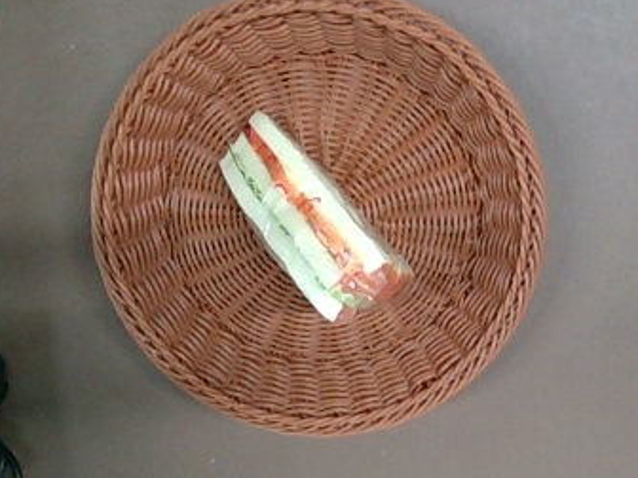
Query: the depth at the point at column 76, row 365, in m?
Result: 0.568
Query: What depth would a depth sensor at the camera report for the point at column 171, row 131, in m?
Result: 0.509
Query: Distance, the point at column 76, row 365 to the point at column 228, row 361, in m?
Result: 0.124
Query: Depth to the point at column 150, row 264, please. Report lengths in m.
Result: 0.518
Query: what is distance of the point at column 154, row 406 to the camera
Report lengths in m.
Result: 0.571
